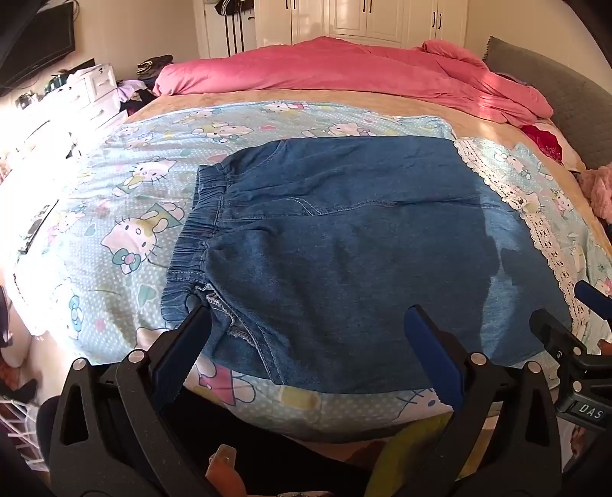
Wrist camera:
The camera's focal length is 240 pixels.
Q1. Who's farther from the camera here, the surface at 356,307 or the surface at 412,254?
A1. the surface at 412,254

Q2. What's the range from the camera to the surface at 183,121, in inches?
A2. 17.9 inches

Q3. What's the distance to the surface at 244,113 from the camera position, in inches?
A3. 18.1 inches

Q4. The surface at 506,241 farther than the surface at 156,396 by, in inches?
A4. 6.2 inches

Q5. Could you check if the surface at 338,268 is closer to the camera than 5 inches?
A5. nope

